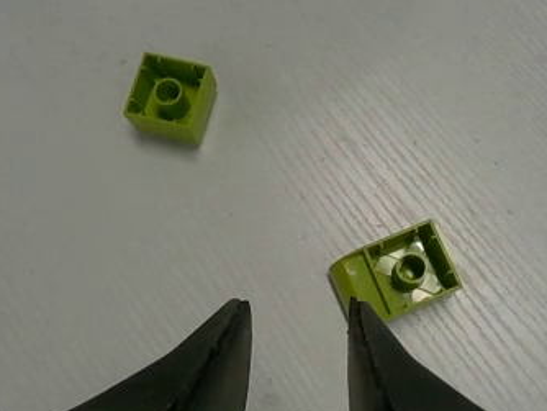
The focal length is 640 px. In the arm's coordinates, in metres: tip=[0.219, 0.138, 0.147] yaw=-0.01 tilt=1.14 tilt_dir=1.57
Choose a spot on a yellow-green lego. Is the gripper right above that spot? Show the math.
Yellow-green lego: pixel (172, 89)
Going straight down, the gripper lands at: (315, 362)
Offset right in the image ~ -0.066 m
Offset up in the image ~ 0.121 m
Image right, in the arm's axes = (cos(yaw), sin(yaw)) = (cos(-0.01), sin(-0.01)) = (1.000, -0.010)
Image up, in the arm's axes = (-sin(yaw), cos(yaw)) = (0.010, 1.000)
Move = offset right * image right + offset up * image up = -0.066 * (1.000, -0.010) + 0.121 * (0.010, 1.000) = (-0.065, 0.122) m
Target = tip + move = (0.219, 0.138) + (-0.065, 0.122) = (0.154, 0.260) m
Length of the move = sqrt((-0.065)**2 + 0.122**2) = 0.138 m
Lined up (within 0.02 m)? 0.138 >= 0.02, so no
